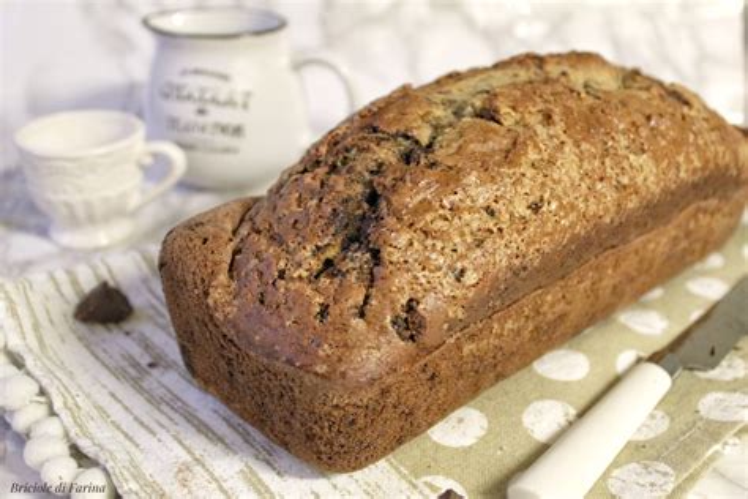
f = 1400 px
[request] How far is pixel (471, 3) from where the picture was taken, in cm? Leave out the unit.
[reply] 92.3
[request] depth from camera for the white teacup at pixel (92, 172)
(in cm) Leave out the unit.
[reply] 71.6
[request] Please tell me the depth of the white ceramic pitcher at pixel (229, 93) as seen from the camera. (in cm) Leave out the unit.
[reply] 75.4
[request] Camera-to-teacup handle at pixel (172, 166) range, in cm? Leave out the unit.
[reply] 75.7
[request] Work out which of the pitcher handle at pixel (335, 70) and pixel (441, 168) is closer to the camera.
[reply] pixel (441, 168)
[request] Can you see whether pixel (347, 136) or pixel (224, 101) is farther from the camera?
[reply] pixel (224, 101)
